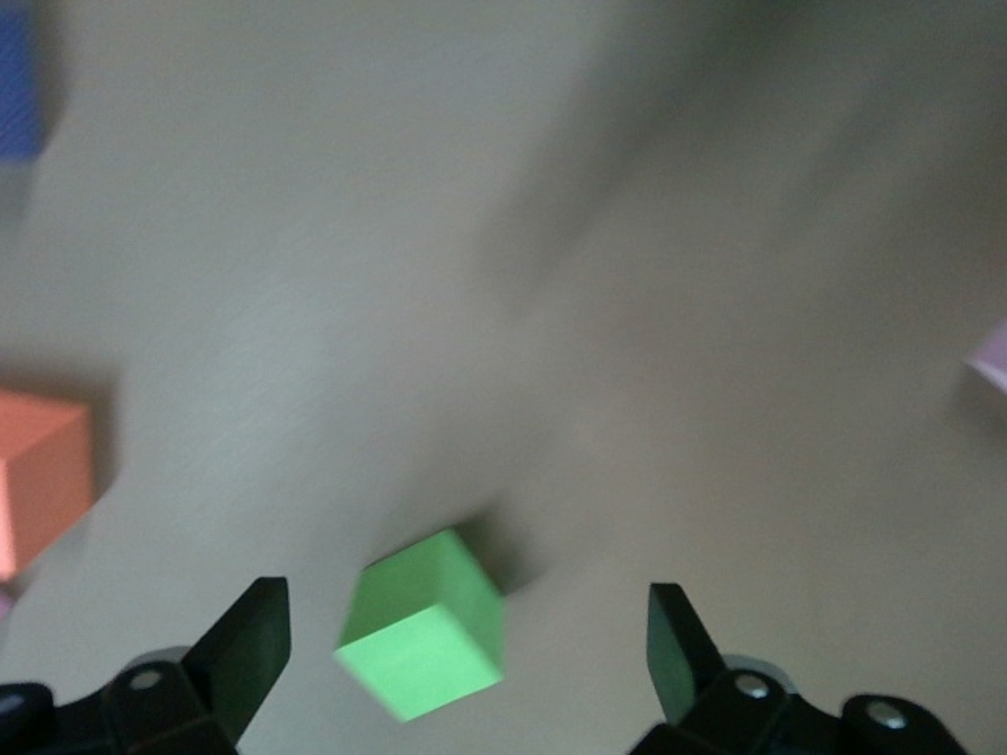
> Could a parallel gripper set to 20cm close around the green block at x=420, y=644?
Yes.
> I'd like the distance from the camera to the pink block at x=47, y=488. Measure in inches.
11.9in.
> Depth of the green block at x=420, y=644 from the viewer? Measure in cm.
30.1cm.
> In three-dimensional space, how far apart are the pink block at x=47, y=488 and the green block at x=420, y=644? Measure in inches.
7.9in.
